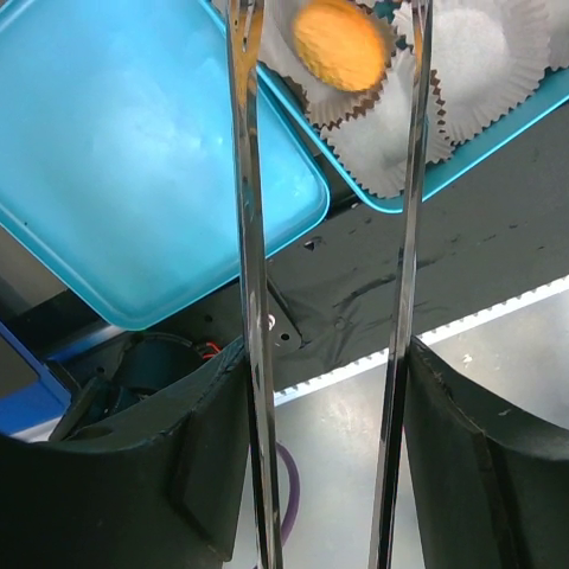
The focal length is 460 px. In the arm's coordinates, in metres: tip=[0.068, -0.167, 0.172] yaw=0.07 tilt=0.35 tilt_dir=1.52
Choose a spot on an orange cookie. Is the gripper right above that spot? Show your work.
Orange cookie: pixel (339, 46)
Spot straight below the gripper: (317, 186)
Error right in the image ~ 0.012 m
Error up in the image ~ 0.079 m
Image right, in the arm's axes = (cos(yaw), sin(yaw)) = (cos(0.07), sin(0.07)) = (0.998, 0.070)
Image up, in the arm's axes = (-sin(yaw), cos(yaw)) = (-0.070, 0.998)
Move = error right * image right + error up * image up = 0.012 * (0.998, 0.070) + 0.079 * (-0.070, 0.998) = (0.006, 0.080) m
Goal = tip + move = (0.068, -0.167) + (0.006, 0.080) = (0.074, -0.087) m
Distance to move = sqrt(0.006**2 + 0.080**2) = 0.080 m
Lined up (within 0.02 m)? 0.080 >= 0.02, so no
